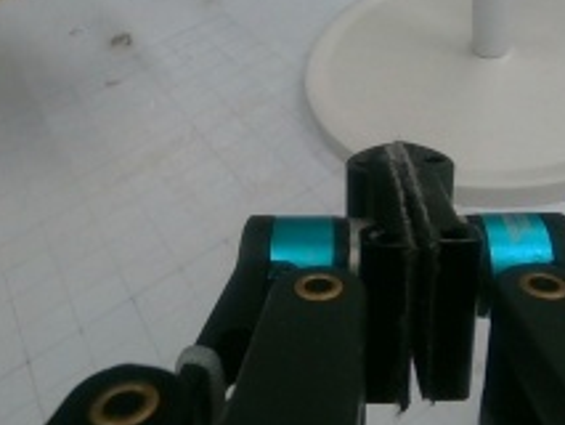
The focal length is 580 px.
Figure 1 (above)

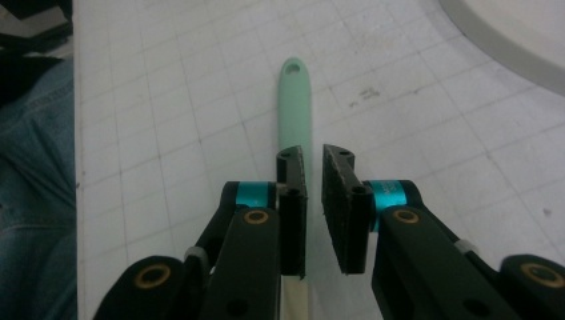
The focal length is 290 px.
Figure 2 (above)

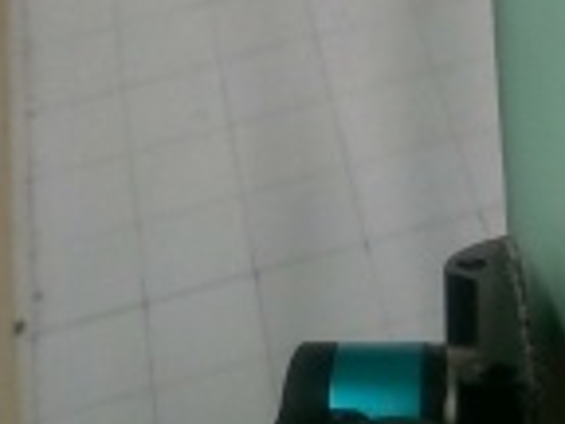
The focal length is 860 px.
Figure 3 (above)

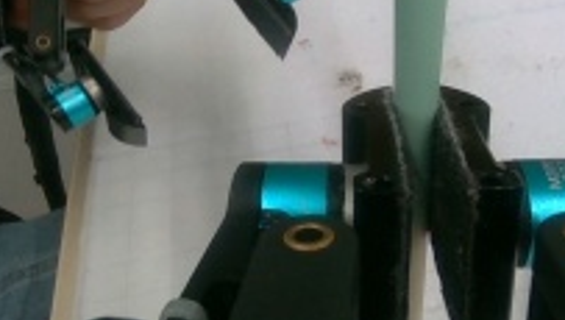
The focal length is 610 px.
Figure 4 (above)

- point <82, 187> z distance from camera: 14.7 in
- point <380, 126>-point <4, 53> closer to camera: point <380, 126>
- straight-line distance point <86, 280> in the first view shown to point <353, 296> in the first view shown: 9.3 in
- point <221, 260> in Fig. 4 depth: 3.0 in
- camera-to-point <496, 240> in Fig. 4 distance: 3.0 in
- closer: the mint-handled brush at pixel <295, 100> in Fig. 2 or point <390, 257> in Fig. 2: point <390, 257> in Fig. 2
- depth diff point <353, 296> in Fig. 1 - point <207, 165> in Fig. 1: -9.7 in
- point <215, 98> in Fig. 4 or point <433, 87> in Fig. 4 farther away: point <215, 98> in Fig. 4
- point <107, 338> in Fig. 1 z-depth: 10.0 in
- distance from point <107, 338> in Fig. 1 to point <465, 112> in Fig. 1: 7.6 in
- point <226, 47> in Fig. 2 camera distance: 6.7 in
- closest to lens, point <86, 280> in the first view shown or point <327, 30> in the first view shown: point <86, 280> in the first view shown
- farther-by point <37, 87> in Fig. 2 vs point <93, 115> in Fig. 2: 4.6 in
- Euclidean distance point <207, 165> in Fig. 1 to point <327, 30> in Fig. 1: 4.7 in
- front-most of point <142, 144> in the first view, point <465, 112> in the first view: point <465, 112> in the first view
